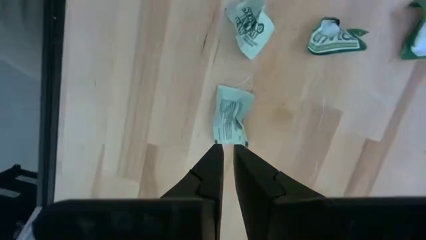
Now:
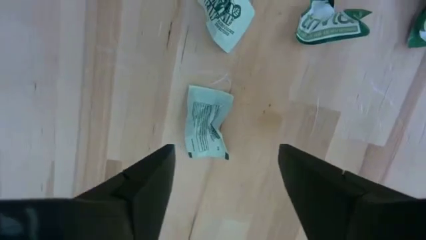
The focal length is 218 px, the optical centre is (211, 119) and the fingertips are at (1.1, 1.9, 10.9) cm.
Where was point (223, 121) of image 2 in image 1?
[245, 115]
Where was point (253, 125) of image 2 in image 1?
[269, 119]
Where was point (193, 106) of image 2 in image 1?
[221, 102]
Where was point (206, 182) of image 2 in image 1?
[228, 165]
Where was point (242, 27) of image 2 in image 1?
[264, 40]
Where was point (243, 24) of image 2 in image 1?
[264, 38]
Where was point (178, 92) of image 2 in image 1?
[208, 90]
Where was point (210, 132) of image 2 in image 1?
[234, 123]
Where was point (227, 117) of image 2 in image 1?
[248, 112]
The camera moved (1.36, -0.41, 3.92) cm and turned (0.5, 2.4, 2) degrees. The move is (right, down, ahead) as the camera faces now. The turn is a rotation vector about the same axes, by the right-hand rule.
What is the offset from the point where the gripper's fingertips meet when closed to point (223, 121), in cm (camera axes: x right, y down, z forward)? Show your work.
Same point in image 1: (245, 115)
Lens distortion: small, but the point shifts too little to triangulate reliably
Depth by eye: about 17.2 cm
Right of the camera = (x - centre x) * depth / focal length = (223 - 211) * 17.2 / 218 = 0.9 cm
Down from the camera = (y - centre y) * depth / focal length = (121 - 119) * 17.2 / 218 = 0.2 cm
From the fingertips = (right, down, depth) - fingertips = (0.9, 0.2, 17.2) - (1.1, 1.9, 10.9) = (-0.2, -1.7, 6.3) cm
Between the fingers? no
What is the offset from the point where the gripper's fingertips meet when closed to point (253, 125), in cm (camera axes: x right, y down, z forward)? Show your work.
Same point in image 1: (269, 119)
Lens distortion: small
Without the rotation = (269, 119) rotated by (-0.5, -2.4, -2) degrees = (259, 119)
Parallax in x = 259 - 253 = 6 px, too small to triangulate
Depth by eye: about 17.2 cm
Right of the camera = (x - centre x) * depth / focal length = (253 - 211) * 17.2 / 218 = 3.3 cm
Down from the camera = (y - centre y) * depth / focal length = (125 - 119) * 17.2 / 218 = 0.5 cm
From the fingertips = (right, down, depth) - fingertips = (3.3, 0.5, 17.2) - (1.1, 1.9, 10.9) = (2.2, -1.4, 6.3) cm
Between the fingers? no
